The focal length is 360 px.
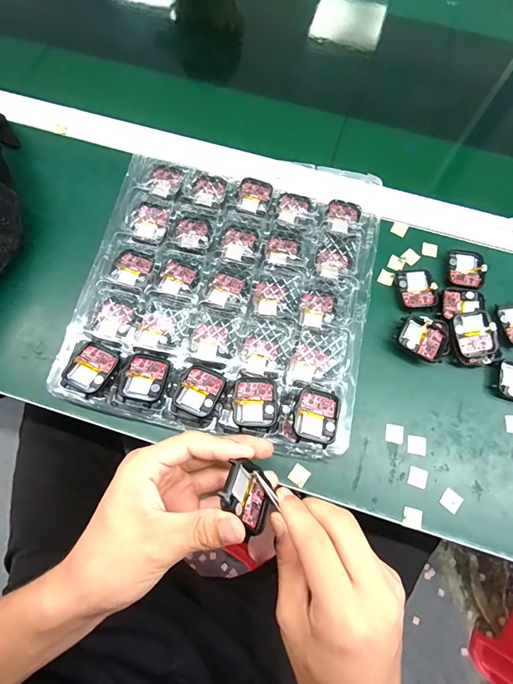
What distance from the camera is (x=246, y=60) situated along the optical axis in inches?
42.00

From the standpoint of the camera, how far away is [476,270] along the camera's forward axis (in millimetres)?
373

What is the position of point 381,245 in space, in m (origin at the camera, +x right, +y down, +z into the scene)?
(0.136, -0.105, 0.389)

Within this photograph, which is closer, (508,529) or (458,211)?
(508,529)

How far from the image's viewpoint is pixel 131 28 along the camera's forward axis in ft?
2.931

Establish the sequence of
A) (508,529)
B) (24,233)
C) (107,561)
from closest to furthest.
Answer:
(107,561)
(508,529)
(24,233)

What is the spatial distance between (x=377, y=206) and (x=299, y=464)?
292mm

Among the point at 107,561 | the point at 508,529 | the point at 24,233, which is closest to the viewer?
the point at 107,561

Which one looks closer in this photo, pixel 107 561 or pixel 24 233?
pixel 107 561

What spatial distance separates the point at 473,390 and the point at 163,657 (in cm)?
38.2

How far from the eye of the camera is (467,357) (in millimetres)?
337

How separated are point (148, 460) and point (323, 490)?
0.526 ft

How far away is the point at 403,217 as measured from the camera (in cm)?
39.6

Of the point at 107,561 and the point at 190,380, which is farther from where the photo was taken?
the point at 190,380

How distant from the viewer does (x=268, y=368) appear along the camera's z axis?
1.094ft

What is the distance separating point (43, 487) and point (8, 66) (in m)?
0.553

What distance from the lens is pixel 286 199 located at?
384mm

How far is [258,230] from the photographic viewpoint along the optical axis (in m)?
0.373

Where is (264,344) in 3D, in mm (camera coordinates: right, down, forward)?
(7, 2, 334)

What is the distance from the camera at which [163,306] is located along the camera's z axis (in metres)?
0.347

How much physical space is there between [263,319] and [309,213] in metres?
0.131

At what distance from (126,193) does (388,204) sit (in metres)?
0.286

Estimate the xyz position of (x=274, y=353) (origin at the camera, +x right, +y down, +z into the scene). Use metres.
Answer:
(0.017, 0.011, 0.333)
